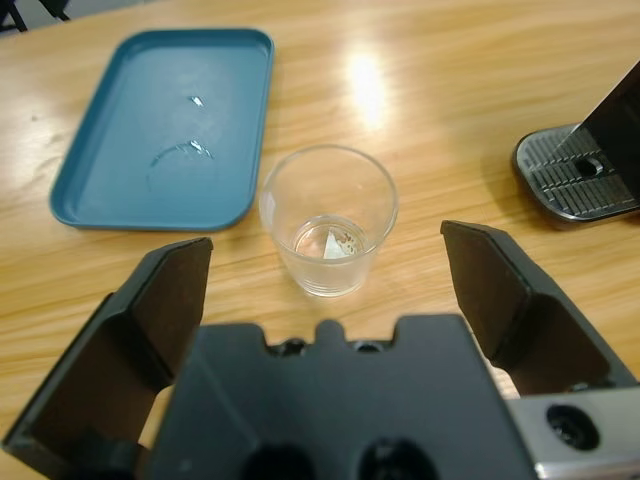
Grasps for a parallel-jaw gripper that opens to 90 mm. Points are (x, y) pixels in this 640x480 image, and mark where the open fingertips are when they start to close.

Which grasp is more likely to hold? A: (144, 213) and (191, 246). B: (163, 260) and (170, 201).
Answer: B

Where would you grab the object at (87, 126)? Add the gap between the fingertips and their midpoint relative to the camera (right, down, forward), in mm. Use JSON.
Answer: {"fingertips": [[70, 117], [122, 117]], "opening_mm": 55, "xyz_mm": [-221, -136, 281]}

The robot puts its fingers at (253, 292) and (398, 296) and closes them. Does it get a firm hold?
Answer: No

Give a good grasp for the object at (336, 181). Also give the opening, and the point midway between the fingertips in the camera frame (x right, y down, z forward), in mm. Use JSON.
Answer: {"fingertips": [[255, 220], [401, 218]], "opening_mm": 90, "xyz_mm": [1, -25, 183]}

